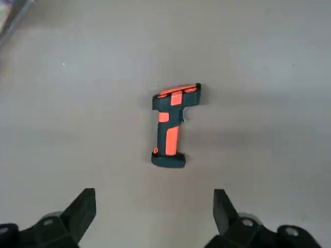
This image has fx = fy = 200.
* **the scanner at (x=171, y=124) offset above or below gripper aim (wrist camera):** 0.8 inches up.
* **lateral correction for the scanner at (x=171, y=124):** Right.
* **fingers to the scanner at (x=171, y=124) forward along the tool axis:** 10.9 inches.
